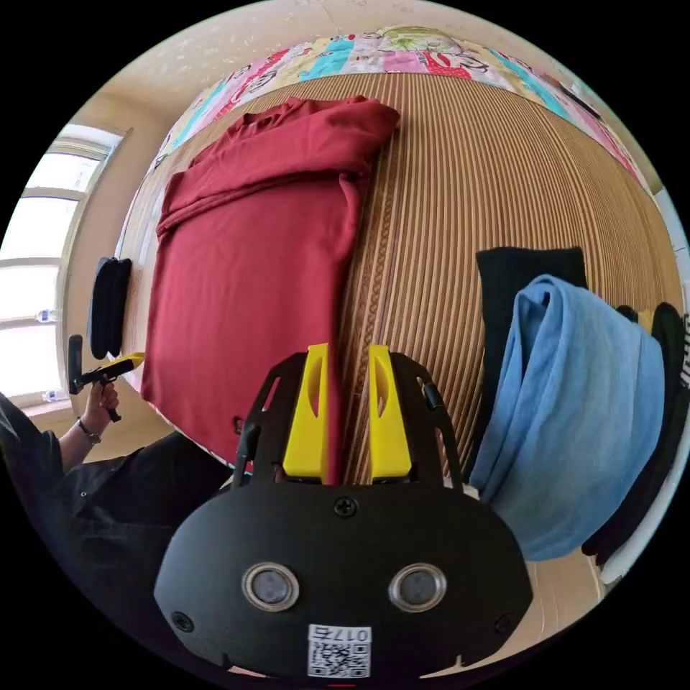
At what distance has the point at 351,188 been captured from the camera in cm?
19.8

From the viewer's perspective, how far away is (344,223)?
0.695 ft

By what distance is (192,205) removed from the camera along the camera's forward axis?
0.774 feet

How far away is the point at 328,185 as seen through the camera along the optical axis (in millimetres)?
208

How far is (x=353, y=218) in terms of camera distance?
8.11 inches

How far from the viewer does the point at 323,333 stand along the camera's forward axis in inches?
8.24

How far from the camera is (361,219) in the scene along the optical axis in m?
0.211

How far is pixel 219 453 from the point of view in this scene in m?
0.276
